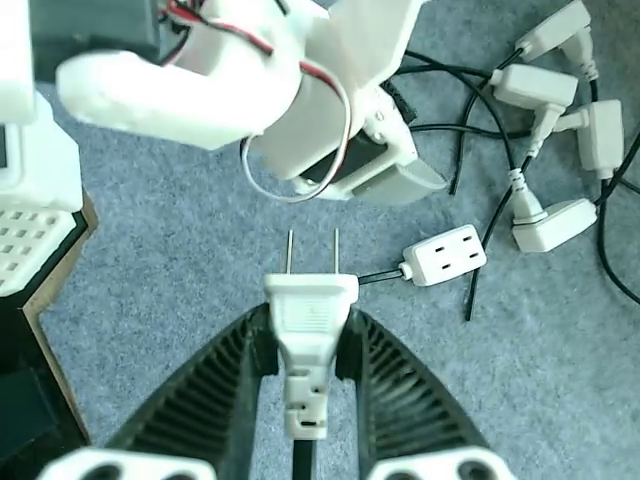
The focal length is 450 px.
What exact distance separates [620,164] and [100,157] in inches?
13.83

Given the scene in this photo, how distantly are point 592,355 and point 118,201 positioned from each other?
0.341 meters

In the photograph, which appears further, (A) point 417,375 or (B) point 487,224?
(B) point 487,224

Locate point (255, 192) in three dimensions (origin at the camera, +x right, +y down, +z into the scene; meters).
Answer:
(-0.049, -0.031, 0.287)

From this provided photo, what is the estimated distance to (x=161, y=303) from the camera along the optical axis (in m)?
0.268

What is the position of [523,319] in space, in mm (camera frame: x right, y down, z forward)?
(136, 56, 322)

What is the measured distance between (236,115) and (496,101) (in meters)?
0.271

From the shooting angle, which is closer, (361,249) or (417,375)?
(417,375)

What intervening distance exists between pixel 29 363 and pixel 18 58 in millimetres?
219

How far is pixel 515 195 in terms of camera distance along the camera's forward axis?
31.2 centimetres

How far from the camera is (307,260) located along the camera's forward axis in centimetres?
29.1

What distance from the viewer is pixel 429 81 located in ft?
1.066

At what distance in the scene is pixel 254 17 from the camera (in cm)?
12.5

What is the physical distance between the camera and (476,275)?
1.028 feet

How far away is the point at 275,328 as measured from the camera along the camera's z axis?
11.9cm

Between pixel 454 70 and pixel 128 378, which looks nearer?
pixel 128 378

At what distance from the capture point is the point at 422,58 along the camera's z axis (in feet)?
1.054
